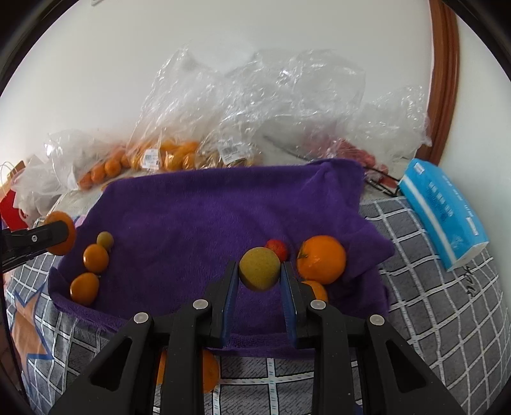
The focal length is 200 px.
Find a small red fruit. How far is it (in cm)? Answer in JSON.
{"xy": [281, 247], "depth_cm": 17.2}
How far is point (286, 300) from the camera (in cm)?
8.4
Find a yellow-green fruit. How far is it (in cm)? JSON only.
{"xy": [259, 265], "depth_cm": 10.6}
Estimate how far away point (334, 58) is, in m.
0.140
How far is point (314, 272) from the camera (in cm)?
14.5
